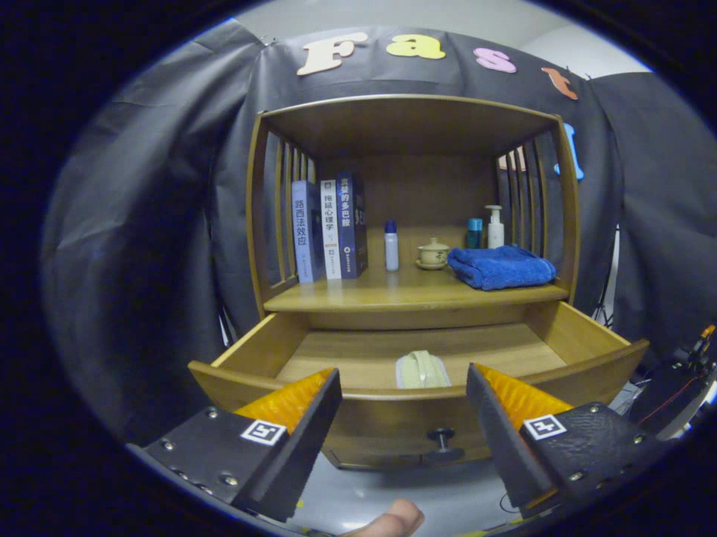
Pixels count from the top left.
the blue towel at pixel (501, 266) distance from the pump bottle at pixel (494, 227):
0.257 m
the blue towel at pixel (501, 266) z-depth:
0.364 m
sensor-to-drawer at pixel (436, 421) distance:
0.157 m
